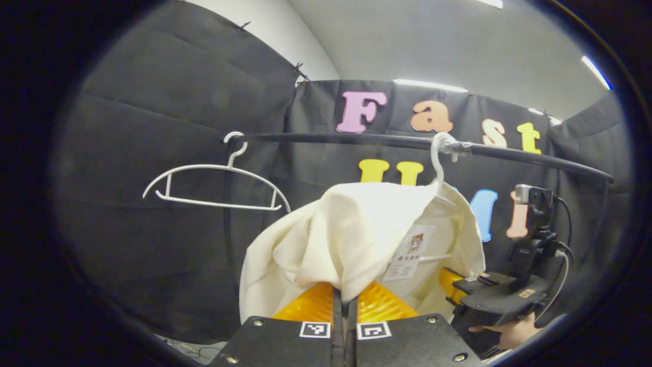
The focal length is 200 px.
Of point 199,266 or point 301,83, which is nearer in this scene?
point 199,266

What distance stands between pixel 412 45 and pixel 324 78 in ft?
3.599

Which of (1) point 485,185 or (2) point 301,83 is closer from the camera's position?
(1) point 485,185

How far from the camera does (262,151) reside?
3.744ft

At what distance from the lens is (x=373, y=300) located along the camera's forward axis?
94 millimetres

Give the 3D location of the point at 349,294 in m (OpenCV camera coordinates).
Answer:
(0.013, 0.079, 0.101)

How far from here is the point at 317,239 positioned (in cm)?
13.3

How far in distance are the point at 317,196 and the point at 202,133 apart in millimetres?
744

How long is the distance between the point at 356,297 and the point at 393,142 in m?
0.277

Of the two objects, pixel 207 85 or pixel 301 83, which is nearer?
pixel 207 85

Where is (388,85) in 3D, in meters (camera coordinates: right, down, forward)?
(0.414, -0.760, 1.099)

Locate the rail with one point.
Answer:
[530,160]

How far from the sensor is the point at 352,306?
89 mm

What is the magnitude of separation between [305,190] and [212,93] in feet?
2.701

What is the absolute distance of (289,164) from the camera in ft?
3.867

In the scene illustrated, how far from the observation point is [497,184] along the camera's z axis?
2.627 ft

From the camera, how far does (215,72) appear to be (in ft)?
2.365

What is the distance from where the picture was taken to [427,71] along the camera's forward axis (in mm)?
1673
